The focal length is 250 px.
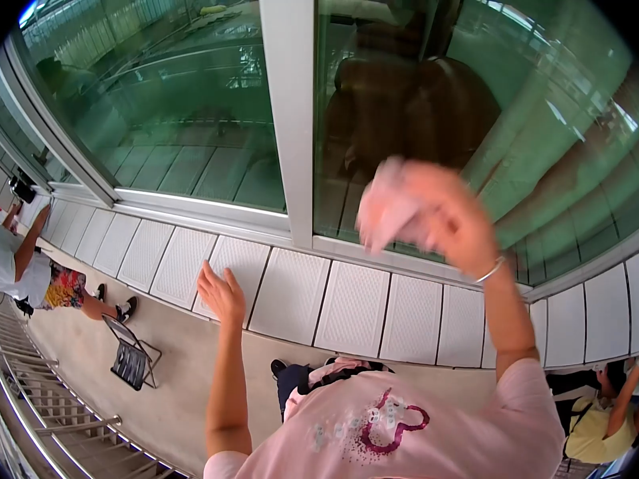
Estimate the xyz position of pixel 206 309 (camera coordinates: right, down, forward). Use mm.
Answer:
(-255, 156, 497)

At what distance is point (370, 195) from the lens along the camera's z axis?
0.240m

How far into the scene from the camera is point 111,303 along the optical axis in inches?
50.97

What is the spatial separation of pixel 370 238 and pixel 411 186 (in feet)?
0.234

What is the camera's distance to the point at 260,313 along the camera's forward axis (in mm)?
505

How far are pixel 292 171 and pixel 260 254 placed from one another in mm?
291

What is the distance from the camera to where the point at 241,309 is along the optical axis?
0.435 m

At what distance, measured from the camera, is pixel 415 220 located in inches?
9.65

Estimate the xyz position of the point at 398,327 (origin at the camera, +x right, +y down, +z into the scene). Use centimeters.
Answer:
(17.6, 19.1, 50.0)

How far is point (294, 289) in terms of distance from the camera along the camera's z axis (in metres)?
0.529

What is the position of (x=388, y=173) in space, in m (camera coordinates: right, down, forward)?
(0.067, -0.065, 0.226)

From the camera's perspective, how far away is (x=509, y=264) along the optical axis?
22.29 inches

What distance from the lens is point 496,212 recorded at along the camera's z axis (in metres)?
0.470

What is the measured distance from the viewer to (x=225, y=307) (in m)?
0.431
